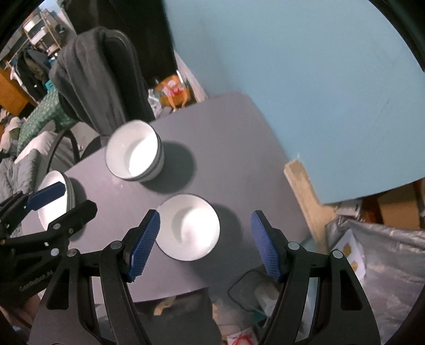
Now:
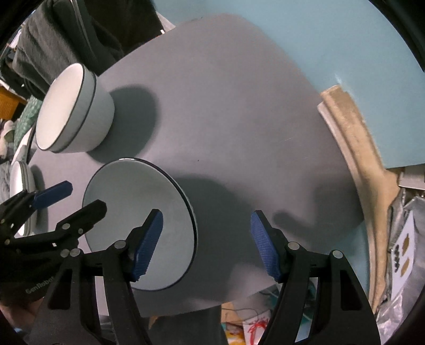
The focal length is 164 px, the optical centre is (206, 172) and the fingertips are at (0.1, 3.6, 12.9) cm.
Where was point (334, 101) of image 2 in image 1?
[291, 169]
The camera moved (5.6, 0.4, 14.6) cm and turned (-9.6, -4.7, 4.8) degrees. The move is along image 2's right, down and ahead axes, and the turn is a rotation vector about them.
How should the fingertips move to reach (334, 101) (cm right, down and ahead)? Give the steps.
Match in image 1: (291, 169)
Lens distortion: too large to triangulate
Estimated depth ≈ 11.2 cm
Right of the camera ≈ 12.5 cm
Down from the camera ≈ -6.9 cm
Offset = (right, down, depth) − fingertips = (12.5, -6.9, 11.2) − (0.1, 3.6, 12.9) = (12.4, -10.5, -1.7) cm
Would the fingertips close on that exact spot? no
